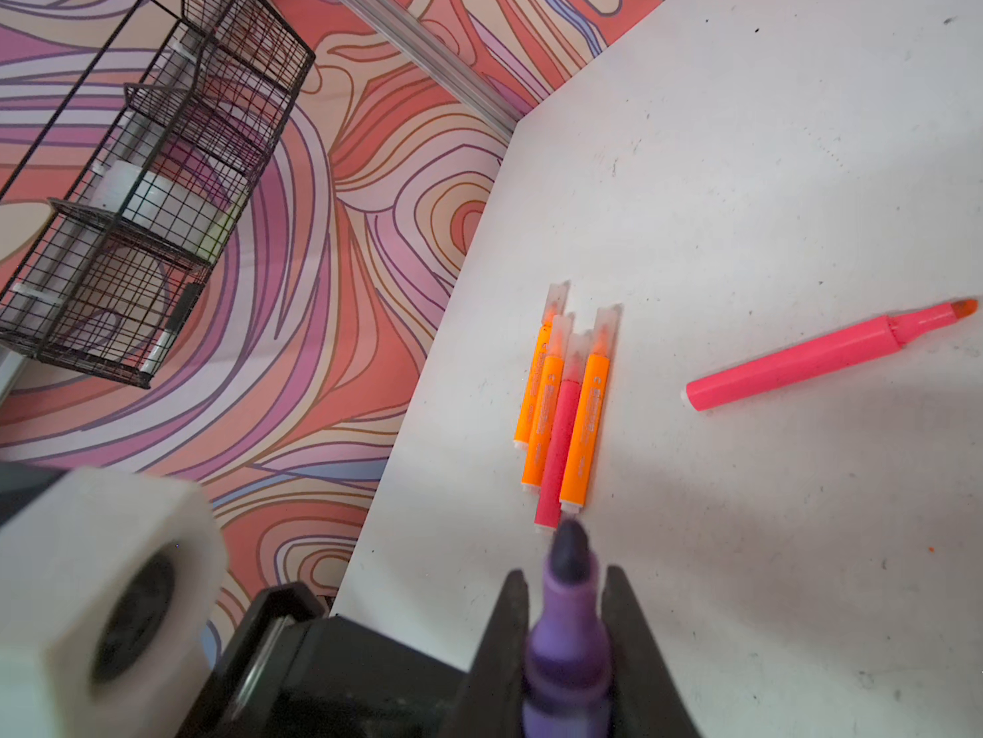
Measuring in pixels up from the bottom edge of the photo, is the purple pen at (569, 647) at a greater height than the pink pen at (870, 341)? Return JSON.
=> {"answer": "no"}
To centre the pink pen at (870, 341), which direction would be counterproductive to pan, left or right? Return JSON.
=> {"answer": "left"}
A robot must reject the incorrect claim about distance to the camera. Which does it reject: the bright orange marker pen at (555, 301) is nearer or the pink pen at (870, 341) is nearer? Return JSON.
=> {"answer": "the bright orange marker pen is nearer"}
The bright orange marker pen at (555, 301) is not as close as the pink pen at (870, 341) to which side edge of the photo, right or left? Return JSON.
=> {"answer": "right"}
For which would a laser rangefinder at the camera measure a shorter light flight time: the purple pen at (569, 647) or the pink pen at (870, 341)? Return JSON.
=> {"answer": "the purple pen"}
